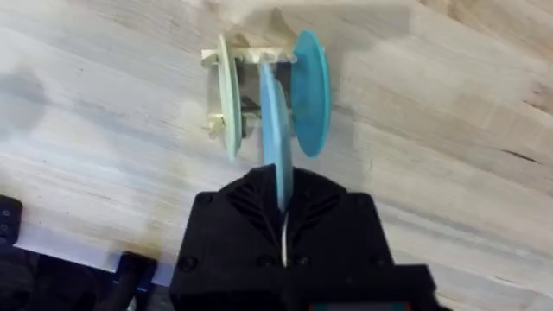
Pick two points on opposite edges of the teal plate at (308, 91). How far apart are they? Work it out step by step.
Physical size ≈ 10.7 cm
Edges: (311, 31), (311, 156)
Size in pixels = 156 − 31 = 125 px
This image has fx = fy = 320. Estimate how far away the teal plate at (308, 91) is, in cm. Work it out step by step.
Depth = focal length × physical size ÷ size in pixels = 320 × 10.7 ÷ 125 = 27.4 cm
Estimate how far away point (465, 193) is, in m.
0.412
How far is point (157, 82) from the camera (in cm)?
34.5
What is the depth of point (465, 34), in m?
0.342
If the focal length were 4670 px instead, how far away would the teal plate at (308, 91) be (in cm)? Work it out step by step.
Depth = focal length × physical size ÷ size in pixels = 4670 × 10.7 ÷ 125 = 399.8 cm
